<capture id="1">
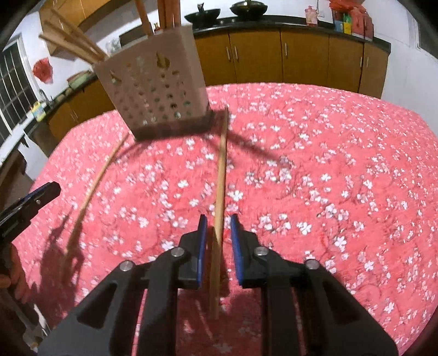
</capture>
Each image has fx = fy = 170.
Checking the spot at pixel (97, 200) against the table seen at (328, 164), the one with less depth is the table seen at (328, 164).
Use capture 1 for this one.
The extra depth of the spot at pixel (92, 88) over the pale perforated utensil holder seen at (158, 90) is 98.2 centimeters.
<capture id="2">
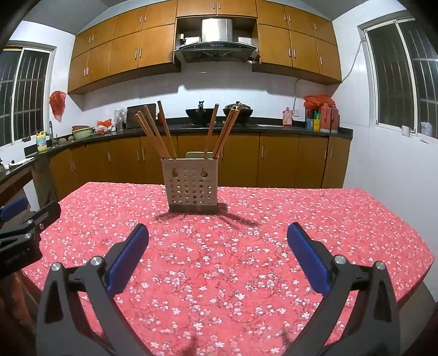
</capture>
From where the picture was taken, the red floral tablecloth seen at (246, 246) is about 30.7 centimeters away.
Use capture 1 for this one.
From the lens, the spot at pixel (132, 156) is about 22.3 centimeters away.
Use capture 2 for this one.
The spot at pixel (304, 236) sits 8.8 centimeters from the camera.
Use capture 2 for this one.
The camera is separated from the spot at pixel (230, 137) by 150.6 centimeters.
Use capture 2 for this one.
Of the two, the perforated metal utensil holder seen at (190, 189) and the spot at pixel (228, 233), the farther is the perforated metal utensil holder seen at (190, 189).
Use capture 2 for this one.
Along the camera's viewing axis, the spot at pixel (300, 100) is 188.5 centimeters out.
